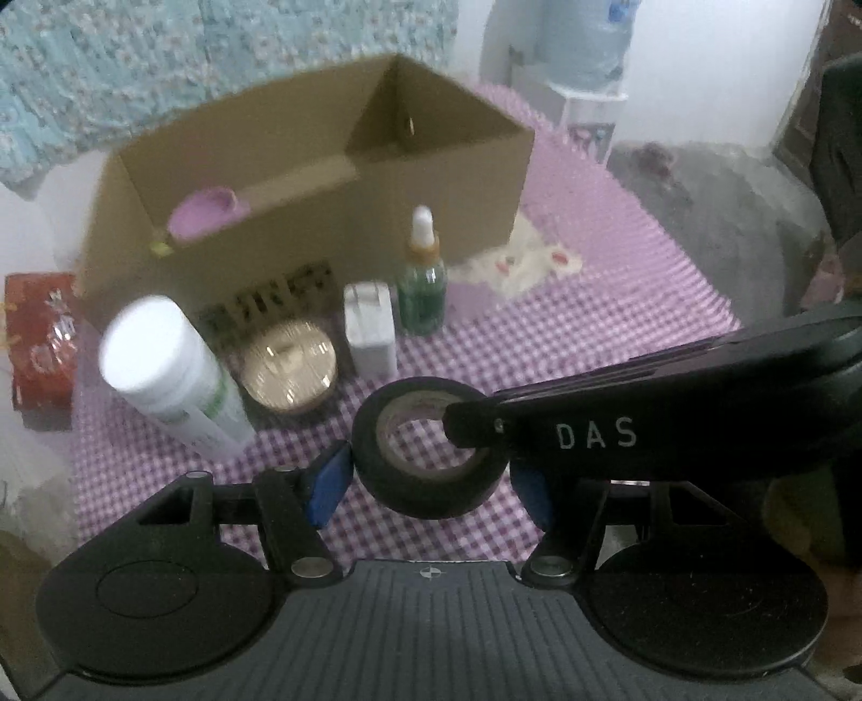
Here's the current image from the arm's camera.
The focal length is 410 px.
Operator: Which way must the camera pan, left or right, for the white bottle @ (167, 372) to leave the frame without ever passing the middle?
Robot: Right.
Operator: If an ultrasonic sensor beside the lens pinged both, which echo would return first: the white charger or the white bottle @ (167, 372)?
Robot: The white bottle.
Operator: Splitting the image down the middle and listing items per half, on which half's list, right or left, does the white bottle @ (167, 372) not appear?
Robot: Right.
